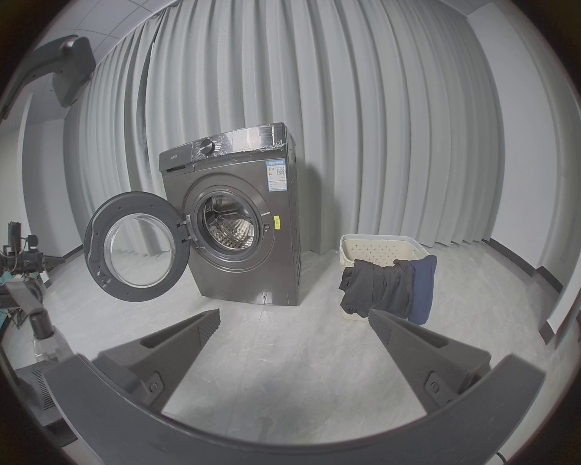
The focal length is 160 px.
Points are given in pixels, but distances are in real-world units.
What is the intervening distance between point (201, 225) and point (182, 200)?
144 mm

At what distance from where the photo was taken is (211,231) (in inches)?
30.25

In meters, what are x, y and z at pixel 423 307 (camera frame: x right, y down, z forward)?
(0.506, 0.288, 0.460)

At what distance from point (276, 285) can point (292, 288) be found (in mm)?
75

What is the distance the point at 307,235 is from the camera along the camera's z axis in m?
1.267

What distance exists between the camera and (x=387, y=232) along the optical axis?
1.162 metres

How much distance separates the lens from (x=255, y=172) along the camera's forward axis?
0.533 metres

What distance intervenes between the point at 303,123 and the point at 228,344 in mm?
1353

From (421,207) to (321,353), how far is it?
121.7 cm

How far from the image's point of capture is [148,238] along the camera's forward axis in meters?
1.245

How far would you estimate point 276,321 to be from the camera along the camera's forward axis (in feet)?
2.324

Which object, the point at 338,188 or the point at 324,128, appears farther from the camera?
the point at 338,188

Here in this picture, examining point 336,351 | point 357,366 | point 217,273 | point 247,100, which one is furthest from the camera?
point 247,100

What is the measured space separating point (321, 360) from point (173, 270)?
0.735 m

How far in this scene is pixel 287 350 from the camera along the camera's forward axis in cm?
56.4

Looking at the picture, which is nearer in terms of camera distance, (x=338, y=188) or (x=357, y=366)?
(x=357, y=366)

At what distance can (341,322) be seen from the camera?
2.188 ft

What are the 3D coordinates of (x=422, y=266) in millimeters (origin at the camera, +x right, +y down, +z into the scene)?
(474, 124, 462)

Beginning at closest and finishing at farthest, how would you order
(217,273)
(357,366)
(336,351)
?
(357,366) < (336,351) < (217,273)

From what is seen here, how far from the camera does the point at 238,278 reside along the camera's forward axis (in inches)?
29.00

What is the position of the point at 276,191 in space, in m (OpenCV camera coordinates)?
(-0.051, -0.146, 0.554)

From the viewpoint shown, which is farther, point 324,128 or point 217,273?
point 324,128

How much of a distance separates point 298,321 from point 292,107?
49.42 inches
